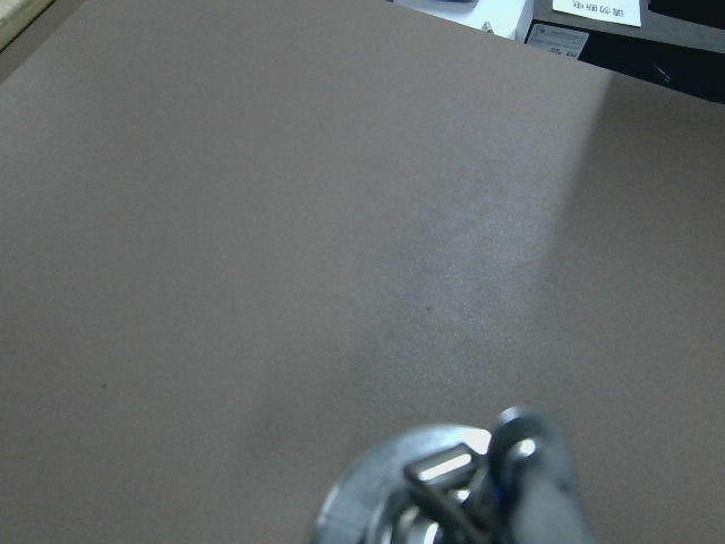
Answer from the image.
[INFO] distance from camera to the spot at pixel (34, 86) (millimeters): 354
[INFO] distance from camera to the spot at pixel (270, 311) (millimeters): 285
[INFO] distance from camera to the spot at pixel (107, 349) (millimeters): 272
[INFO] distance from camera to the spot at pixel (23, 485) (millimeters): 240
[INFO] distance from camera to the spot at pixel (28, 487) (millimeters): 239
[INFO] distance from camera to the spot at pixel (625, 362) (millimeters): 280
